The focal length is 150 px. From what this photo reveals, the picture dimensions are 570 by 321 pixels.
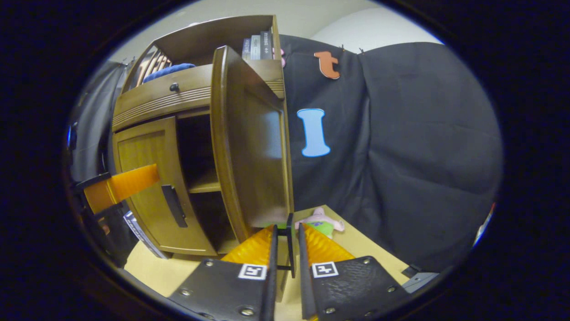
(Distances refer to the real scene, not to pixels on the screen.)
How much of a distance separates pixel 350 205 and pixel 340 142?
0.599 metres

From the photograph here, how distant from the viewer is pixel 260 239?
0.109 meters

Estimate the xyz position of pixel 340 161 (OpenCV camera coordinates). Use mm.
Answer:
(380, 5, 953)

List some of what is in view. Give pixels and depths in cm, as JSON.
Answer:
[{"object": "plush toy", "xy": [319, 220], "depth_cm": 61.2}]

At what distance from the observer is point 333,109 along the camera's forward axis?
879 millimetres

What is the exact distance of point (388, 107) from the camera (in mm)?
745

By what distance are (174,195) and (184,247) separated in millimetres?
256

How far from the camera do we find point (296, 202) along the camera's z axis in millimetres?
975

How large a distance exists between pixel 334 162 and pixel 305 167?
21.0 cm

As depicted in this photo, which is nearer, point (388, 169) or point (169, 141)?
point (169, 141)

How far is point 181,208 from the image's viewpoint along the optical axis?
30.9 cm

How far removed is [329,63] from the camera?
2.682 feet

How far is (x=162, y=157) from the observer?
0.917ft

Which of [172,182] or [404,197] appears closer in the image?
[172,182]

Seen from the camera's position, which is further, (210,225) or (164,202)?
(210,225)

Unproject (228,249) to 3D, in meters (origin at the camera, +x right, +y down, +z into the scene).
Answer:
(-0.198, 0.352, 0.394)

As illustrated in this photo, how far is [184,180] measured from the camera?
0.315 m

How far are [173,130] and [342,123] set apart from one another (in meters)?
0.941
